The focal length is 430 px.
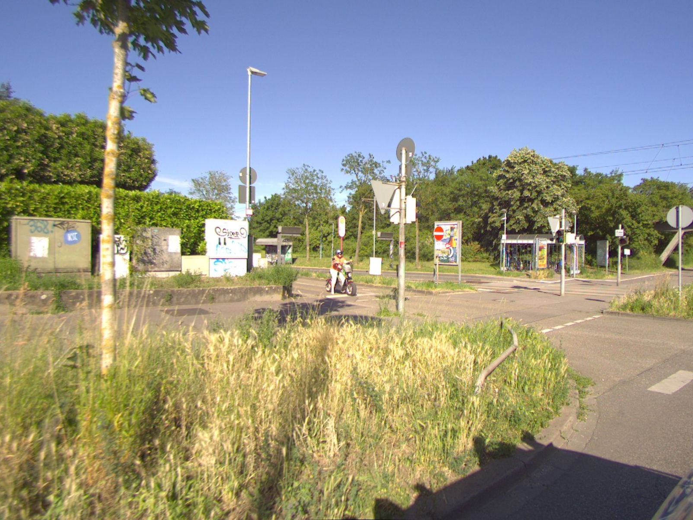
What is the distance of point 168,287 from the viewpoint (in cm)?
985

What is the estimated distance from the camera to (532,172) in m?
37.0

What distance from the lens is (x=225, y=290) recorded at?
34.7 feet

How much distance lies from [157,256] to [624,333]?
1087 cm

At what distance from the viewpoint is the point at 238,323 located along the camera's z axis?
793 centimetres

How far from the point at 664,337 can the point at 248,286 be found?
9.13 meters

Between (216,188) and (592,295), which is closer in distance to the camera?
(592,295)

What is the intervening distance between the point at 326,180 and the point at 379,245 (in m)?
15.1

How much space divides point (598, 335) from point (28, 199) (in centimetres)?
1235

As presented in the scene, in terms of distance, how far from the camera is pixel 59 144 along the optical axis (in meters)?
11.0

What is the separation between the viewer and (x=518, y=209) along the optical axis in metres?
37.1

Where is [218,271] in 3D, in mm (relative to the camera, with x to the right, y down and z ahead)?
(-3609, 307, 12290)

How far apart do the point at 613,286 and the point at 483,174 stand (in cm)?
2568

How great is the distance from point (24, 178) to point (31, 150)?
0.80m

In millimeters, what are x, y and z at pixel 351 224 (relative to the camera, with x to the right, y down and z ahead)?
(997, -5657, 71376)

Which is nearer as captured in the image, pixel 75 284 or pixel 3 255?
pixel 75 284

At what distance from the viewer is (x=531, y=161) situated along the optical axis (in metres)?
38.7

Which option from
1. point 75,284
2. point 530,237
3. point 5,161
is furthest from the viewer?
point 530,237

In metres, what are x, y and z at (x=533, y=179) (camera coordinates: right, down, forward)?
(15.68, -6.51, 35.32)

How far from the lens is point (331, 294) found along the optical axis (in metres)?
15.0

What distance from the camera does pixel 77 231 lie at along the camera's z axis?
10002 mm

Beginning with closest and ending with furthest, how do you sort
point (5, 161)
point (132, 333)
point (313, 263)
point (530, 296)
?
point (132, 333)
point (5, 161)
point (530, 296)
point (313, 263)

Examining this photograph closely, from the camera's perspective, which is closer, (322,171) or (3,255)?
(3,255)
